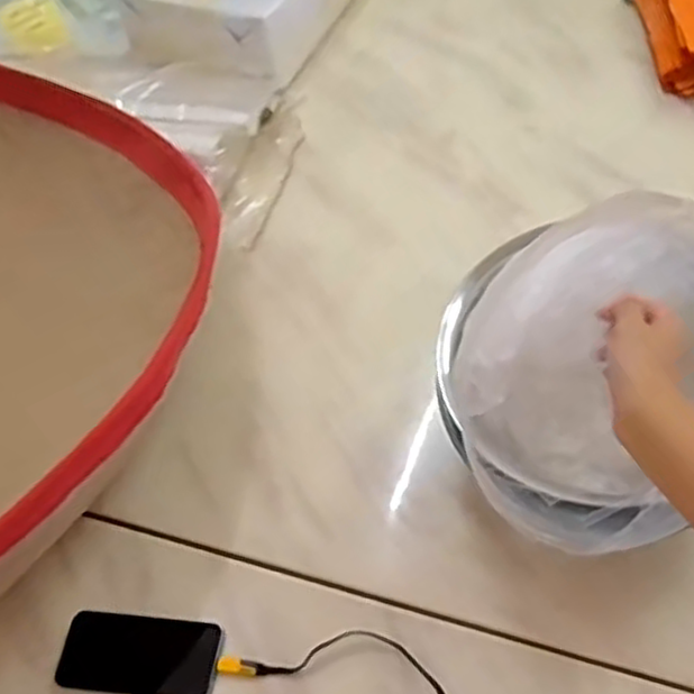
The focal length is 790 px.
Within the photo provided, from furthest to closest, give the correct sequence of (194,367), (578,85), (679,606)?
(578,85), (194,367), (679,606)

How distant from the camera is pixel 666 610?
645mm

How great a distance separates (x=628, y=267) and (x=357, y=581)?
373 millimetres

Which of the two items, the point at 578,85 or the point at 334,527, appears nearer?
the point at 334,527

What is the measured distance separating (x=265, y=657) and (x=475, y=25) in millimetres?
902

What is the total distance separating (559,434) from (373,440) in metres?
0.199

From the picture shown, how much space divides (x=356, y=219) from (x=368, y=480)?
33.9cm

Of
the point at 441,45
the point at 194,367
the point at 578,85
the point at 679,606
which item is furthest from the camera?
the point at 441,45

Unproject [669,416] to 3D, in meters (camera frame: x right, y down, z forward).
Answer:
(0.203, 0.043, 0.470)

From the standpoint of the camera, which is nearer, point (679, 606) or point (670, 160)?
point (679, 606)

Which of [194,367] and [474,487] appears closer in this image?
[474,487]

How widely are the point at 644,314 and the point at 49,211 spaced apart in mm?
757

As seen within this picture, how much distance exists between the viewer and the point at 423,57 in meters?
1.146

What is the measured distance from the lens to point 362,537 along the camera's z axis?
2.454 feet

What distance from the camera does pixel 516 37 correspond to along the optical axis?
1.139m

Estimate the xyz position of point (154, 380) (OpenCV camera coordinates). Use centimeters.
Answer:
(-16.1, 3.3, 72.3)

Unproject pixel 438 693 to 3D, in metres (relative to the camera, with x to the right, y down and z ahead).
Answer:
(0.078, 0.300, 0.647)

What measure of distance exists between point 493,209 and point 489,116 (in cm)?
15.8

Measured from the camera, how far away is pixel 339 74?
45.53 inches

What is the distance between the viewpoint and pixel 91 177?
1.041 metres

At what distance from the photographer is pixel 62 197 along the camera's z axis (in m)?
1.040

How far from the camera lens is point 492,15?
117.7 centimetres

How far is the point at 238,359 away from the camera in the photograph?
0.907 metres
